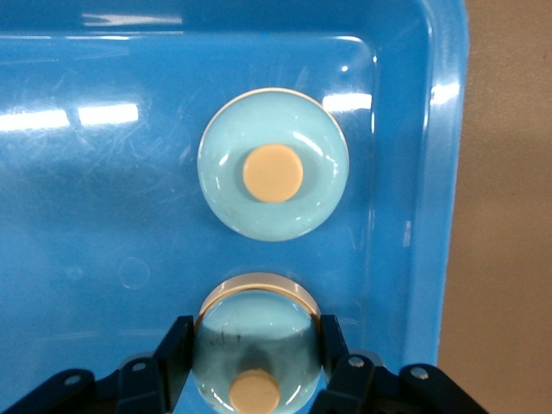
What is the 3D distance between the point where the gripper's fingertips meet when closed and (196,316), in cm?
3.1

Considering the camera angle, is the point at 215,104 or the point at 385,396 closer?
the point at 385,396

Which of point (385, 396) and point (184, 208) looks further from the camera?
point (184, 208)

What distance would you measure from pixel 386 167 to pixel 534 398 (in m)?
0.153

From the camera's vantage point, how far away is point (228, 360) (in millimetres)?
129

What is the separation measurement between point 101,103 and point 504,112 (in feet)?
0.597

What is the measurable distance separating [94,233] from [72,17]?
93mm

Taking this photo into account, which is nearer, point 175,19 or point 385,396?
point 385,396

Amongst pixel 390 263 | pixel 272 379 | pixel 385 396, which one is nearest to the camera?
pixel 385 396

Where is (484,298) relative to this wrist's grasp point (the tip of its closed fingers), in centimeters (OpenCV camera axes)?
(11.5, -1.4, 0.3)

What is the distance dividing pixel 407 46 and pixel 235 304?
122 millimetres

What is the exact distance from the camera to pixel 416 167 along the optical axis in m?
0.125

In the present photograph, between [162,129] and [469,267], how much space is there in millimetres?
161

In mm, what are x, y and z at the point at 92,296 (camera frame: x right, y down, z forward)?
(-92, 44, 165)

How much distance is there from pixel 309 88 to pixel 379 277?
0.091 metres

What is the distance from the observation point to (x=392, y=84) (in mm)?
137

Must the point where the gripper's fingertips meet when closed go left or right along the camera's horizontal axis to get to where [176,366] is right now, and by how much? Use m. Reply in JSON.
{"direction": "left", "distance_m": 0.028}

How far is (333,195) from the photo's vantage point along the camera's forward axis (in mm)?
127

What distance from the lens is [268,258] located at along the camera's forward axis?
0.161m

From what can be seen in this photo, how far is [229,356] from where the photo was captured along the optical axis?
12.9 centimetres

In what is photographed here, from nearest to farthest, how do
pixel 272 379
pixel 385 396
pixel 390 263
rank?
pixel 385 396 → pixel 272 379 → pixel 390 263

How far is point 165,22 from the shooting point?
0.450ft

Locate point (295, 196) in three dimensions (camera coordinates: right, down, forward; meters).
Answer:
(0.006, -0.004, 0.118)

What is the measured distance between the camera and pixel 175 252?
160mm

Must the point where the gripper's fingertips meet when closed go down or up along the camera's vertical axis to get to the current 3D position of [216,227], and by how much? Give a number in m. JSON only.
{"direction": "up", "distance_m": 0.051}

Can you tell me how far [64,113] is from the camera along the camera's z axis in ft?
0.487

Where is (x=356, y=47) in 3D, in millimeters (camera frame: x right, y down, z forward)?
(34, -69, 143)
